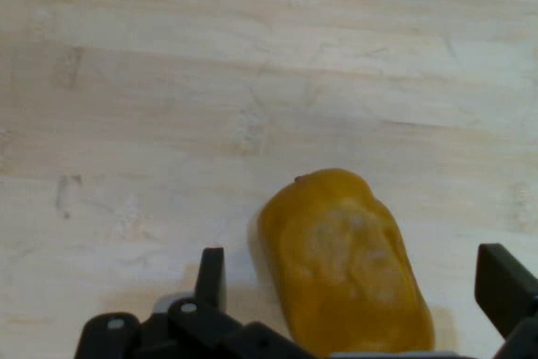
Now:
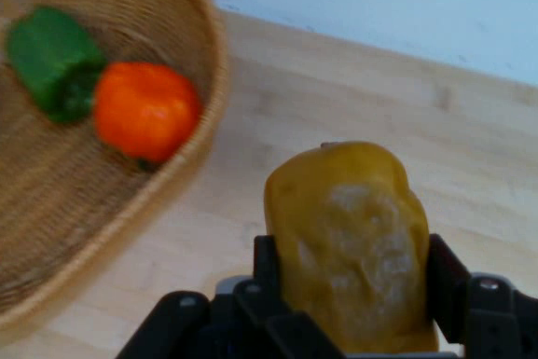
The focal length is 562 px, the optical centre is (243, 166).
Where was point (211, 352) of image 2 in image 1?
moved
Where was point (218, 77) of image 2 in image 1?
out of view
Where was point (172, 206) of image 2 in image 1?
out of view
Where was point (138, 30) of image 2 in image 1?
out of view
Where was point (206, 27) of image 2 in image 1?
out of view
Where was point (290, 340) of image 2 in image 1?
on the gripper
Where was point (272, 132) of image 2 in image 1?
[80, 25]
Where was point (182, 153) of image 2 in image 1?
out of view
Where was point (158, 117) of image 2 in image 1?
out of view
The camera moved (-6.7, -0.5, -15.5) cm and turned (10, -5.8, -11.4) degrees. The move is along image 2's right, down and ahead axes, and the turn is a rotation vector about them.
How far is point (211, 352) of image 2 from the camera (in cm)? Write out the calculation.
Same point in image 1: it moved, so can't triangulate
Depth: about 13.0 cm
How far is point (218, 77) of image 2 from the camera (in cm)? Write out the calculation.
Same point in image 1: out of view, so can't triangulate
Depth: about 39.6 cm
